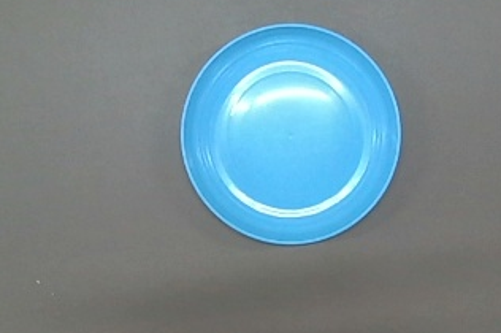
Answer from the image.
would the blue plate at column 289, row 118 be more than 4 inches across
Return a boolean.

true

